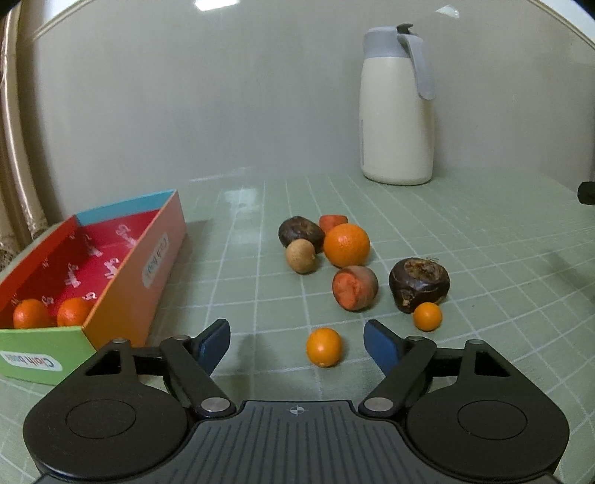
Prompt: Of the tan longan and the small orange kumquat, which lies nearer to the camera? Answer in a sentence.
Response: Looking at the tan longan and the small orange kumquat, what sits nearer the lens is the small orange kumquat.

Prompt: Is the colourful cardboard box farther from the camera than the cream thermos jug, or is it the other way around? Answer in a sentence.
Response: Of the two, the colourful cardboard box and the cream thermos jug, the farther is the cream thermos jug.

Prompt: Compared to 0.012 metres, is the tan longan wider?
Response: yes

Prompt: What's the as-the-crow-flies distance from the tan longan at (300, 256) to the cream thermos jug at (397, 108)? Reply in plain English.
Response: Straight-line distance, the tan longan to the cream thermos jug: 0.29 metres.

